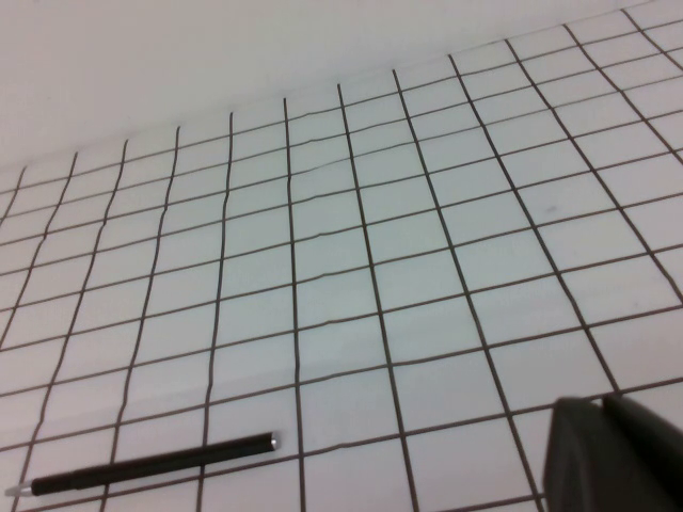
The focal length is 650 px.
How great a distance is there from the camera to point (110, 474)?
0.330 m

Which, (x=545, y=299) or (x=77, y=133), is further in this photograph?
(x=77, y=133)

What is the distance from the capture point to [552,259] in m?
0.397

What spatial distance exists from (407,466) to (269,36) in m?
0.401

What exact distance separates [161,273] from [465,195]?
8.60 inches

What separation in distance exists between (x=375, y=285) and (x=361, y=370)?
70 millimetres

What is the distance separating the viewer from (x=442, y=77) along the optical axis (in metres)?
0.585

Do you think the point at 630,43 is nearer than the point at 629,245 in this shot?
No

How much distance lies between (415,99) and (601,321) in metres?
0.285

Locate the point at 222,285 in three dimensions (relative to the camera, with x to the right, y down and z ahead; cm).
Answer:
(-7.6, 1.0, 42.3)

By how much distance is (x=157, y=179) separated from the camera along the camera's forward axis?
21.40 inches

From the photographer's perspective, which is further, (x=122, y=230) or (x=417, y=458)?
(x=122, y=230)

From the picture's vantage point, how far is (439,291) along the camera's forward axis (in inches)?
15.36

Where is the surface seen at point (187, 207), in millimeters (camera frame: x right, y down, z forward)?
(-118, -49, 504)

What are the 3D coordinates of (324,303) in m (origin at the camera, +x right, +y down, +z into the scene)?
(-0.009, 0.020, 0.390)

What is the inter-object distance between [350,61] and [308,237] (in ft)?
0.739

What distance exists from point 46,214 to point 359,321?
0.307 meters

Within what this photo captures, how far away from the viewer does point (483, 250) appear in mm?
413

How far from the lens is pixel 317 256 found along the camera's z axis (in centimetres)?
42.3

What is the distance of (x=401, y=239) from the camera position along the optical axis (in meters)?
0.428

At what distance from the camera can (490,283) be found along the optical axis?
1.278 feet
